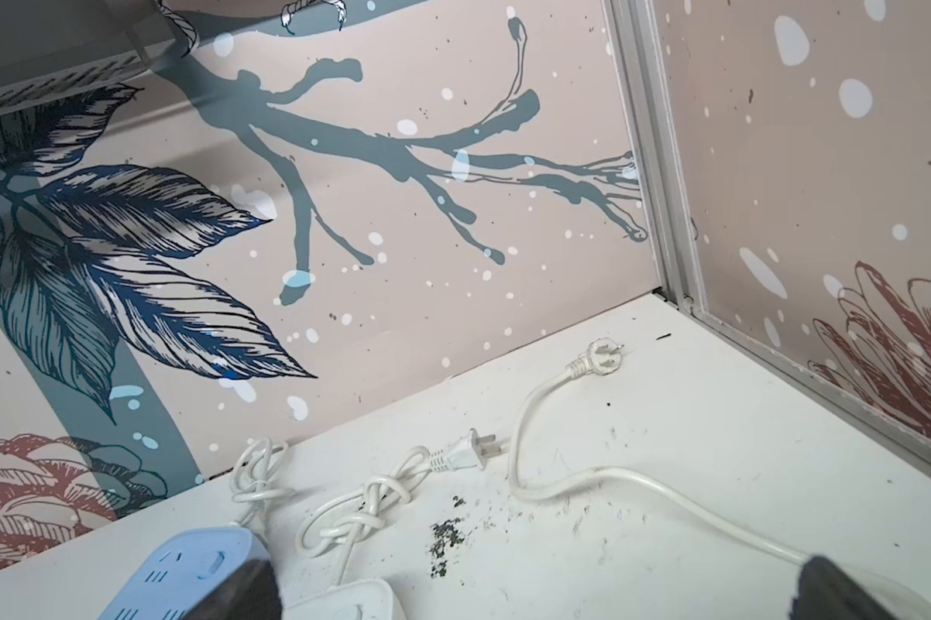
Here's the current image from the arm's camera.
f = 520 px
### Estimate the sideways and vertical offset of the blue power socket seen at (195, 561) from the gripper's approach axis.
left by 9.3 inches and down by 9.4 inches

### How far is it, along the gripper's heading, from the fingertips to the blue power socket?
7.3 inches

